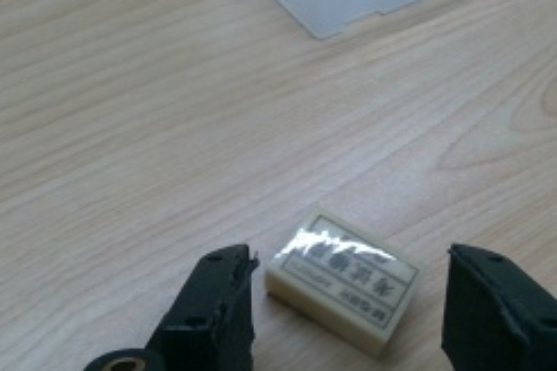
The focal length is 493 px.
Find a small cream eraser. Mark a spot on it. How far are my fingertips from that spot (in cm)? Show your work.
Where the fingertips would meet: at (343, 288), depth ≈ 11.4 cm
Small cream eraser: at (343, 281), depth ≈ 11.5 cm
Ahead = object depth − fingertip depth = 11.5 − 11.4 = 0.1 cm
Right of the fingertips ≈ 0.0 cm
Down from the fingertips ≈ -0.1 cm
Total distance = √(ahead² + right² + down²) = √(0.1² + 0.0² + (-0.1)²) = 0.1 cm
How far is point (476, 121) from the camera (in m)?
0.157
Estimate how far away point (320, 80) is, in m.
0.161
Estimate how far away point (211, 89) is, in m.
0.157
